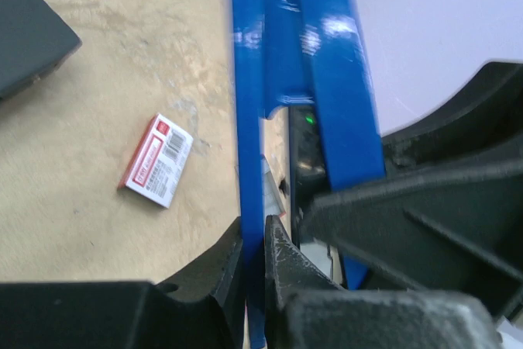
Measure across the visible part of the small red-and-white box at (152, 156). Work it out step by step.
Real span ≈ 3.8 cm
Edges: (136, 149), (182, 169)
Span in the image = √((182 - 136)² + (169 - 149)²) = 50 px
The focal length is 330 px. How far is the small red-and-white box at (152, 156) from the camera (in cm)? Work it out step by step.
Depth = focal length × real span / span in the image = 330 × 3.8 / 50 = 25.1 cm
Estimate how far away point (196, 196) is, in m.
0.293
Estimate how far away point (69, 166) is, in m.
0.219
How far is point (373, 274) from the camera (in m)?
0.126
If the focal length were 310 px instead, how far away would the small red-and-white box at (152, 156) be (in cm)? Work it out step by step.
Depth = focal length × real span / span in the image = 310 × 3.8 / 50 = 23.6 cm
